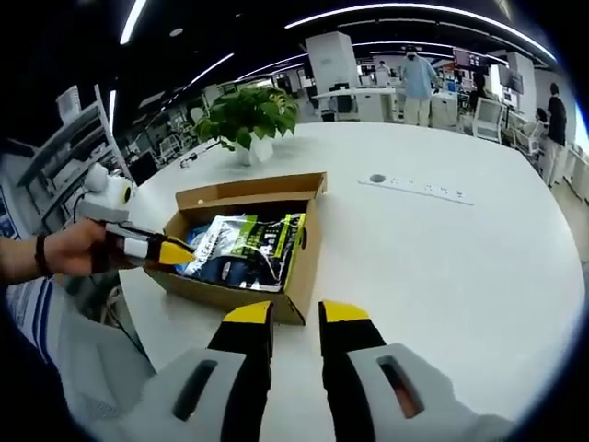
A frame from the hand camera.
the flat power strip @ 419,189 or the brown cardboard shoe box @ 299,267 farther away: The flat power strip.
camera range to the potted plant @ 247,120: 0.558 metres.
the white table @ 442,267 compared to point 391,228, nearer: The white table @ 442,267.
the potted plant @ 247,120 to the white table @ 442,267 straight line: 0.639 metres.
